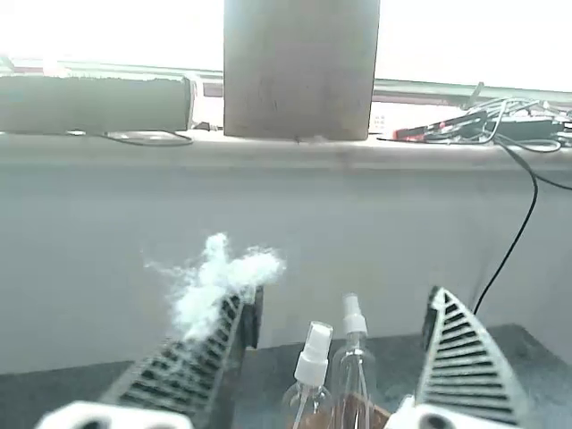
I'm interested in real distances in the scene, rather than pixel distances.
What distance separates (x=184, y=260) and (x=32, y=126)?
0.212m

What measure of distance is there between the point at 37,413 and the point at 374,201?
0.443 meters

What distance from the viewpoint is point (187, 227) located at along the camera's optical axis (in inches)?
18.85

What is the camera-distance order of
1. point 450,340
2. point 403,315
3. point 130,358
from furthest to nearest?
point 403,315, point 130,358, point 450,340

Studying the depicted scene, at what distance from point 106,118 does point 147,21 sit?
0.301 meters

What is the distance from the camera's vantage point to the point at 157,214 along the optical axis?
0.468 metres

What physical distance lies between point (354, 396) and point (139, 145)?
339 mm

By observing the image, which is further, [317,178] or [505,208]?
[505,208]

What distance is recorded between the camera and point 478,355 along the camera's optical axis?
0.301 feet

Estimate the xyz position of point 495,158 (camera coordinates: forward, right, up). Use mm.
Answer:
(556, 273, 77)

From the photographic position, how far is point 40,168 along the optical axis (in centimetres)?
43.0

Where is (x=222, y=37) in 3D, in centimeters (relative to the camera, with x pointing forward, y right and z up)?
(46.7, -8.5, 20.5)

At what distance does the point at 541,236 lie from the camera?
1.983ft

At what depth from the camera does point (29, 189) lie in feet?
1.414

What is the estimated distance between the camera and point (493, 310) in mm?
612

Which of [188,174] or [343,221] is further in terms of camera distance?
[343,221]

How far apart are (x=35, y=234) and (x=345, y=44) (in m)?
0.418

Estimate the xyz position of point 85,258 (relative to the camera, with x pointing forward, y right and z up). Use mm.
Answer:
(459, -240, -50)

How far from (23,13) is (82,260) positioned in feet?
1.386

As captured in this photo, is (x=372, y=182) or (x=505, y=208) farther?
(x=505, y=208)

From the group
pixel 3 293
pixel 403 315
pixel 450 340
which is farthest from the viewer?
pixel 403 315

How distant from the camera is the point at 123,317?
48.3 cm

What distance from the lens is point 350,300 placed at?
16.03 inches
